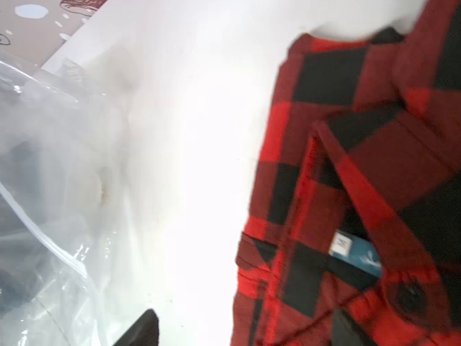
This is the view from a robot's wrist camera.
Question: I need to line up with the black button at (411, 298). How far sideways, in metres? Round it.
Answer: 0.08 m right

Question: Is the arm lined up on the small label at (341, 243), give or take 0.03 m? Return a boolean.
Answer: false

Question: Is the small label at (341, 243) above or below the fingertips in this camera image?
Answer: above

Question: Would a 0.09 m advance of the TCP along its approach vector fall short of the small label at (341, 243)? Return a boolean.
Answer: false

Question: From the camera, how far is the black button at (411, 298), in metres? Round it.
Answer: about 0.11 m

